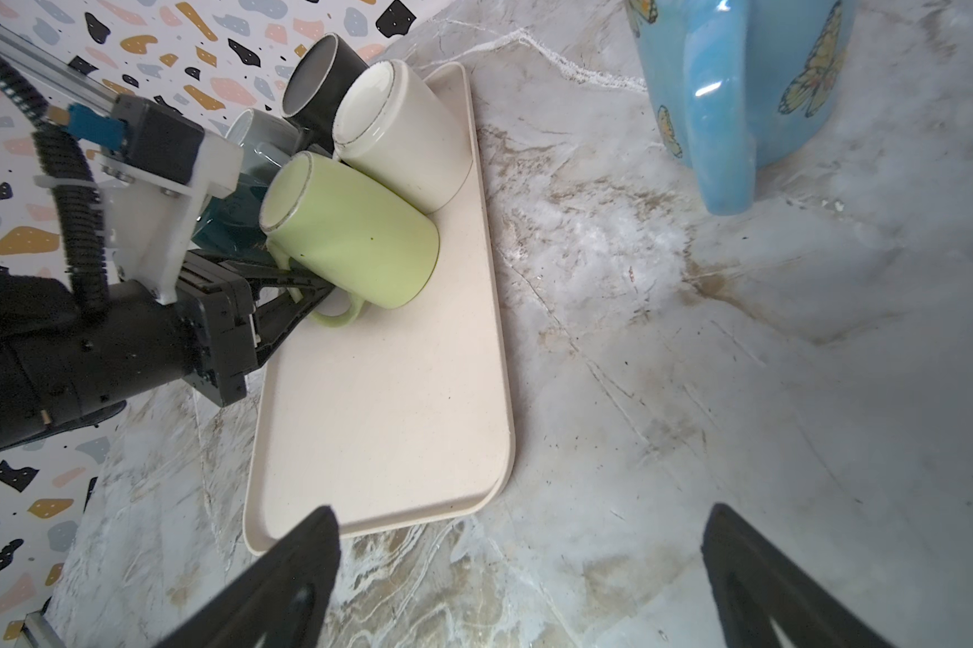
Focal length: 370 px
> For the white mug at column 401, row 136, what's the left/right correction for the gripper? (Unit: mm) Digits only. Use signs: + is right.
-90
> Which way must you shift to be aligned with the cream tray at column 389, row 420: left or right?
left
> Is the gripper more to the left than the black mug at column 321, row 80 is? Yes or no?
No.
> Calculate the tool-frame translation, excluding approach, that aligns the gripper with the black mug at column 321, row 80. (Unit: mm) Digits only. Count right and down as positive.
(-163, -109)
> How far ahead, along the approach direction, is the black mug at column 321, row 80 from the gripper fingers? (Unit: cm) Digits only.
27.8
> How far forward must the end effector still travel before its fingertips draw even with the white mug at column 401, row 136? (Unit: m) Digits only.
0.228
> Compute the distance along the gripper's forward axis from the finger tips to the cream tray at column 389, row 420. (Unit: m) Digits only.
0.153
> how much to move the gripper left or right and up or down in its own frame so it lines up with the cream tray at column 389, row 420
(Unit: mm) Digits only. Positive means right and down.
(-101, 104)
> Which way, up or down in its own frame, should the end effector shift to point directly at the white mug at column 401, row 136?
up
